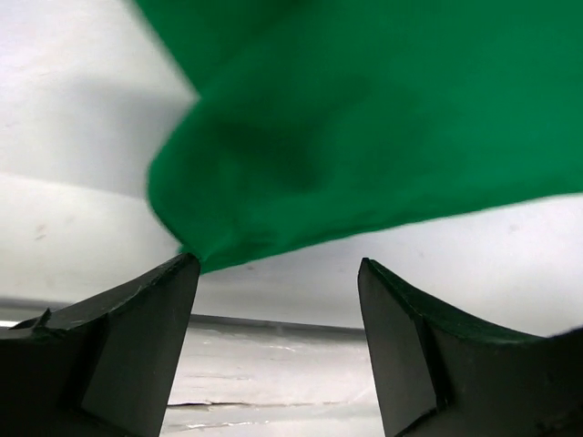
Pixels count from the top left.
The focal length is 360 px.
What's the straight-line gap from fingertip to the green fabric at (349,117)?
[A] 6.9cm
[B] 2.7cm
[C] 4.3cm
A
